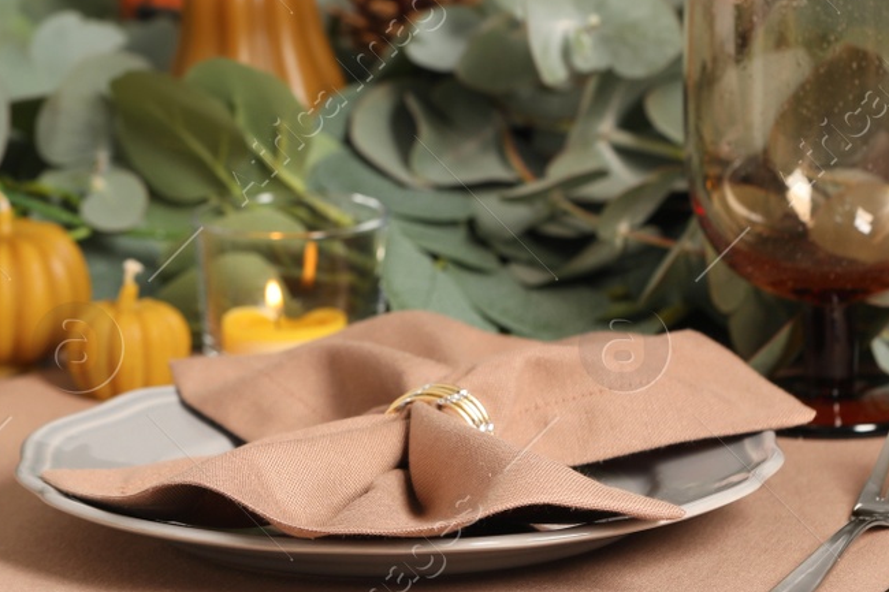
Compute the depth of the dinner plate at <372, 558> in camera coordinates. Round it. 1.02 metres
distance from camera to the brown linen napkin at <427, 443>? Round it. 1.05 metres
how far away is the wine glass at <832, 136> from the camera in this shot
Round it. 1.13 metres
Let me know the depth of the point at <331, 469>. Round it. 1.04 metres
Determine whether the point at <230, 408> is positioned at a distance of less than 3 metres from the camera. Return a boolean. true
Give me the direct distance from the wine glass at <832, 136> to the dinner plate at <372, 558>. Round it. 0.23 metres
